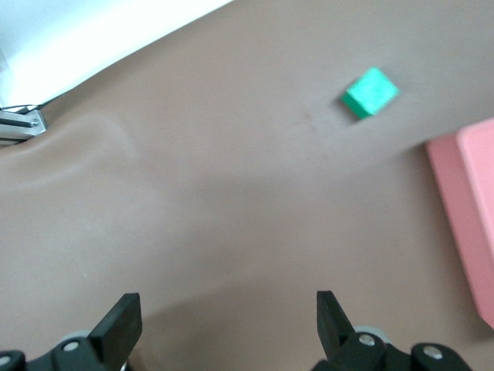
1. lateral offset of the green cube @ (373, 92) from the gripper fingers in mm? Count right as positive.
182
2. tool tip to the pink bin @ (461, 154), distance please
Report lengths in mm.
352
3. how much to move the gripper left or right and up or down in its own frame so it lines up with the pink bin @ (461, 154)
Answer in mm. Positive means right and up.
274, 75
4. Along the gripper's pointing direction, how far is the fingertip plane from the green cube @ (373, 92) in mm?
258
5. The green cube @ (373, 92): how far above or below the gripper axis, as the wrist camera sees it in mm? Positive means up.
159
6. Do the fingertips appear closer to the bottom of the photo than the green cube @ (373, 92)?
yes
